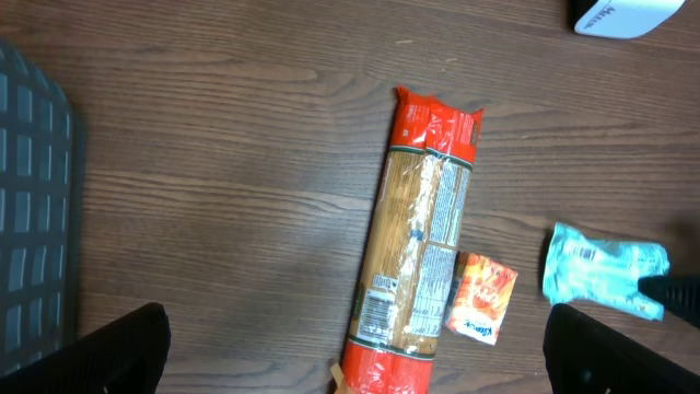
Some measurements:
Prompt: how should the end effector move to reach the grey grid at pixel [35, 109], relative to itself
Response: 219 mm to the left, then 20 mm up, then 174 mm forward

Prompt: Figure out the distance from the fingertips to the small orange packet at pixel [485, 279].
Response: 272 mm

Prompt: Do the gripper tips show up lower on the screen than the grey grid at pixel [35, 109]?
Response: yes

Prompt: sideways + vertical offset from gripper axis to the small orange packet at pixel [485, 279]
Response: 125 mm to the right, then 143 mm down

